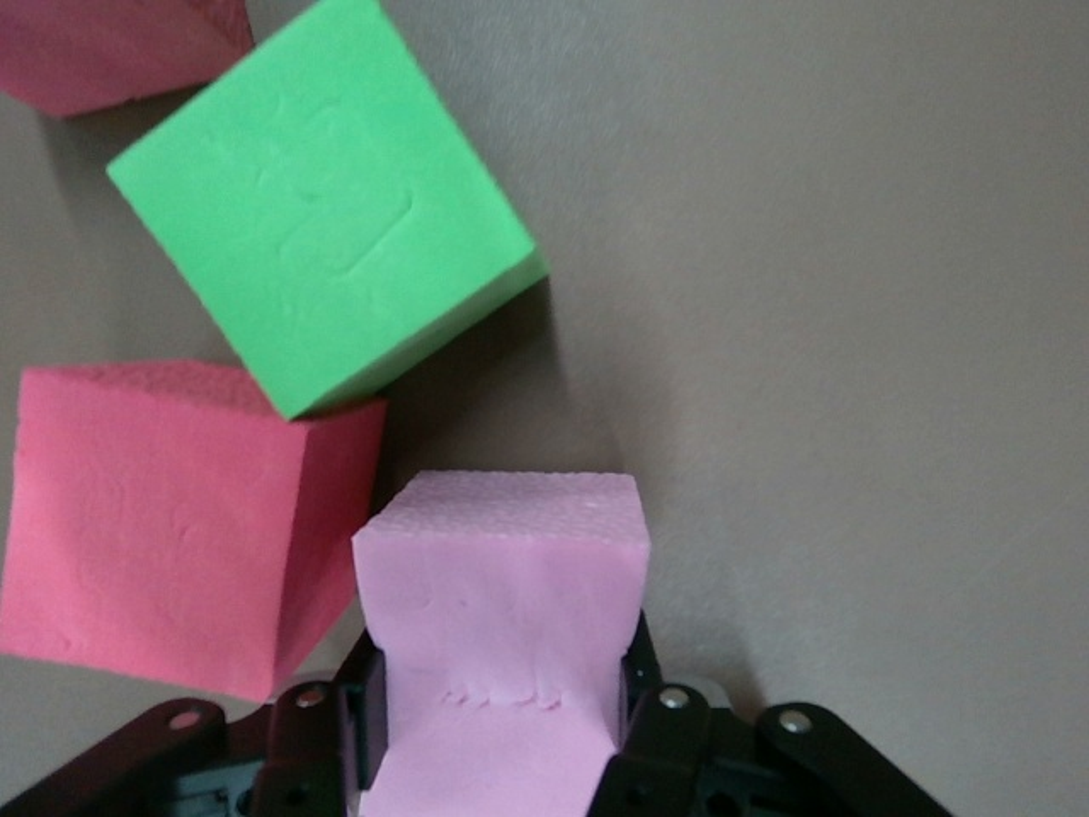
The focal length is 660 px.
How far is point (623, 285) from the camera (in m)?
0.185
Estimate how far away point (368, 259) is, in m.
0.126
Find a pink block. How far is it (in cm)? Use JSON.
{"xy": [182, 519], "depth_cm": 13.4}
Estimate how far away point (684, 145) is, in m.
0.180
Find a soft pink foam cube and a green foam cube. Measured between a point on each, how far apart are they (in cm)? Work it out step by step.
Soft pink foam cube: pixel (501, 579), depth: about 13.0 cm
Green foam cube: pixel (315, 194), depth: about 12.5 cm
Gap in the image plane: about 8.2 cm
Depth gap = 13.0 - 12.5 = 0.5 cm
Straight-line distance = sqrt(gap in the image plane^2 + depth gap^2) = sqrt(8.2^2 + 0.5^2) = 8.2 cm
